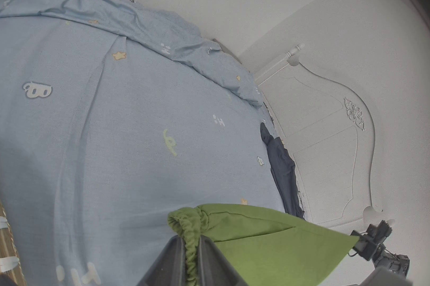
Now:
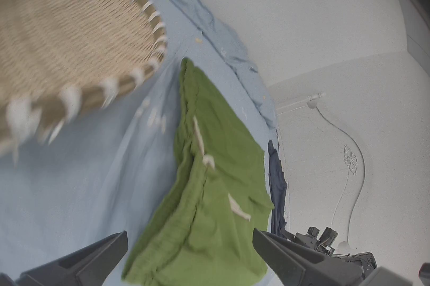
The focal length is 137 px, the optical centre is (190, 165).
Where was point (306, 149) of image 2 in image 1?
[303, 115]
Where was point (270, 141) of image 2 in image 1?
[262, 124]
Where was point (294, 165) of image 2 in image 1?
[295, 138]
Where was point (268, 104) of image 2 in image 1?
[246, 84]
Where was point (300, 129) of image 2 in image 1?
[289, 93]
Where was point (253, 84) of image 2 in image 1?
[220, 68]
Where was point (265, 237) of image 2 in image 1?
on the gripper
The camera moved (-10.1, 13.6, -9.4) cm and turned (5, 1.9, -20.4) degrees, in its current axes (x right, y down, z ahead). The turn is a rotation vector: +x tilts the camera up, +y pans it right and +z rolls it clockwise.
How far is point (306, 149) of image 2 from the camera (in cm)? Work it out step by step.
Same point in image 1: (303, 115)
Lens distortion: too large to triangulate
Estimated depth ≈ 89.2 cm
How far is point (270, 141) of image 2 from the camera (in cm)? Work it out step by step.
Same point in image 1: (262, 124)
Lens distortion: too large to triangulate
Estimated depth ≈ 78.7 cm
